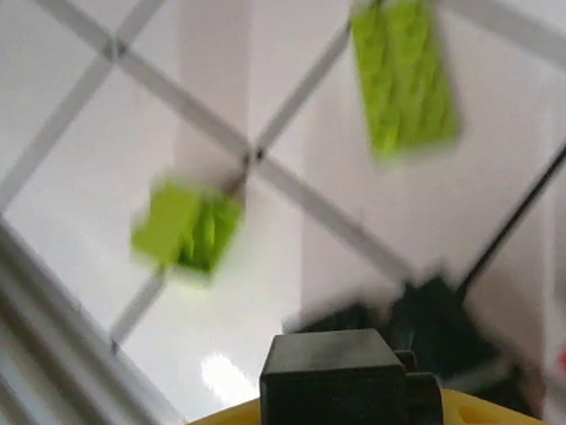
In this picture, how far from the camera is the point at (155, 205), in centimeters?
About 20.7 centimeters from the camera.
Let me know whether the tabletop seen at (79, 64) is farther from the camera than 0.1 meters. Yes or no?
yes
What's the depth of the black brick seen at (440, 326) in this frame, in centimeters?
That's 15.5 centimeters.
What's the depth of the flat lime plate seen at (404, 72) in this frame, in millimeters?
202 millimeters or so.
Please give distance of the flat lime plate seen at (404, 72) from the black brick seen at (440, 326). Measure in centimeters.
Close to 9.8 centimeters.
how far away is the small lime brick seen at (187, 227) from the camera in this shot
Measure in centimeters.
Roughly 20.0 centimeters from the viewpoint.
